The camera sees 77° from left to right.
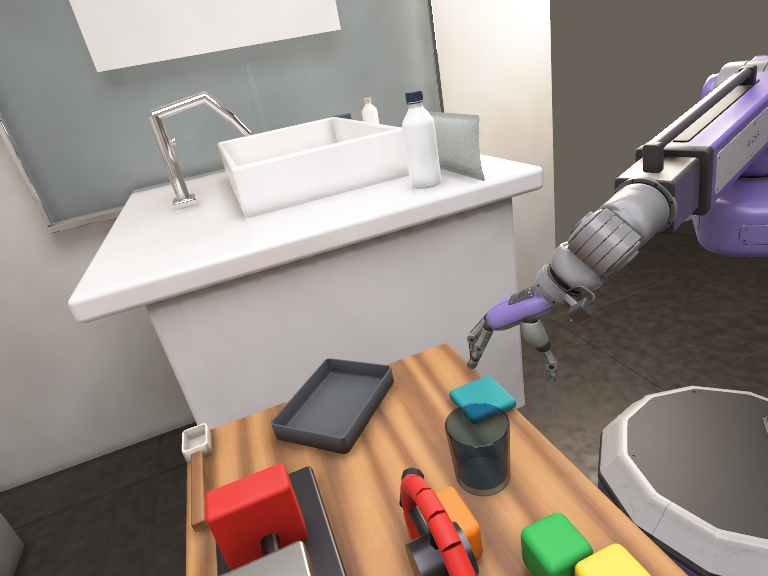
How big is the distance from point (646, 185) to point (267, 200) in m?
0.736

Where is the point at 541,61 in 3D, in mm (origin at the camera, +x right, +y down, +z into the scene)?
(668, -960, 2045)

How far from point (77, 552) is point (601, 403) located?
1.841m

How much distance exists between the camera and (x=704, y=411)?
130.3 centimetres

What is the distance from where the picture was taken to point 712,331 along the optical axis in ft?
6.585

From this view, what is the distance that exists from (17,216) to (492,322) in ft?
5.431

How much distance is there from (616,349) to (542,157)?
2.992ft

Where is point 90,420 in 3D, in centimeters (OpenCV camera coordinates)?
(-116.1, 52.4, 190.9)

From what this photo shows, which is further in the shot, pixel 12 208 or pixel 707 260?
pixel 707 260

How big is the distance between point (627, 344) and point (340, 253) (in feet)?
5.170

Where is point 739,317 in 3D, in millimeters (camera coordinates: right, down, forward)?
(1518, 126, 2060)

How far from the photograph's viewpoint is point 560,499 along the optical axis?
515 mm

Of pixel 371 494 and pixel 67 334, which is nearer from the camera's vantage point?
pixel 371 494

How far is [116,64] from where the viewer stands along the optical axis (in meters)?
1.467

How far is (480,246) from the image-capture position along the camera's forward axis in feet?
3.485

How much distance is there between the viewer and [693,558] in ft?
3.362

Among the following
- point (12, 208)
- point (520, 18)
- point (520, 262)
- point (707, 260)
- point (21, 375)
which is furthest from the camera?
point (707, 260)

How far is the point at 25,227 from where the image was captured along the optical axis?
1.605 metres

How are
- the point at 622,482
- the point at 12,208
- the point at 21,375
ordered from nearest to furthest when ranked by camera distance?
the point at 622,482
the point at 12,208
the point at 21,375

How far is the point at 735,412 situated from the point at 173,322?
1.404 meters

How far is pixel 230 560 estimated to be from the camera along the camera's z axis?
1.527 feet

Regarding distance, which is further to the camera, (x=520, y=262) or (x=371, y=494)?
(x=520, y=262)

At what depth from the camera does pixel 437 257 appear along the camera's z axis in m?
1.033
